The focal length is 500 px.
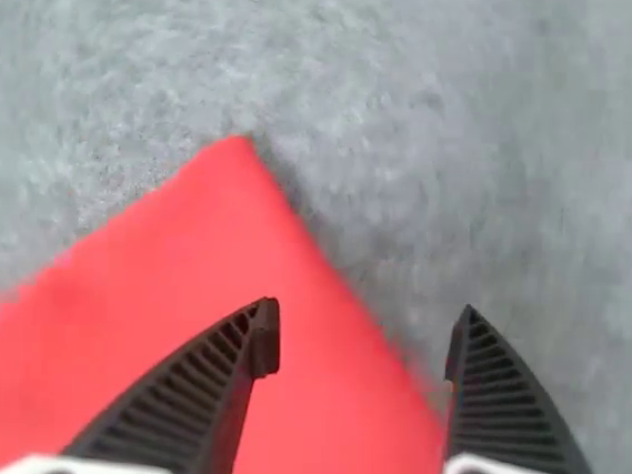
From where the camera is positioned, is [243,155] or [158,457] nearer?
[158,457]

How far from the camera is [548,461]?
8.0 cm

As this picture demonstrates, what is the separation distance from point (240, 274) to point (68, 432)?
0.084m

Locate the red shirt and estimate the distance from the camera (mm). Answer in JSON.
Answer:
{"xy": [171, 333], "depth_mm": 189}

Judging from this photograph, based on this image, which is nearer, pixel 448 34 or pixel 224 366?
pixel 224 366

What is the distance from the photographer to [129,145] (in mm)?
195

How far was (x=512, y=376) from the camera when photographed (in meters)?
0.101

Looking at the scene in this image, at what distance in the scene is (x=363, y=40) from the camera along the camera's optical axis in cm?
20.8

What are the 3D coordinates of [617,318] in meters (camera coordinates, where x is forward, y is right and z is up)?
(0.200, 0.119, -0.032)

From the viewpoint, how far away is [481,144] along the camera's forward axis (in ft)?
0.675

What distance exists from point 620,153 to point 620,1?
0.229 feet

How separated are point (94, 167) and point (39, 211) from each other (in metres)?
0.026

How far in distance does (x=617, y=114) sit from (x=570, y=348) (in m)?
0.100

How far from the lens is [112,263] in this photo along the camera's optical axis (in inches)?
7.50

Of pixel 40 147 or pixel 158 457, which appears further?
pixel 40 147

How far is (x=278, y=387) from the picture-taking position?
190 mm

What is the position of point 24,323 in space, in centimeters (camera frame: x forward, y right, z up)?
(18.7, -10.8, -3.2)

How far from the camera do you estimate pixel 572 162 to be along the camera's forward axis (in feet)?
0.681
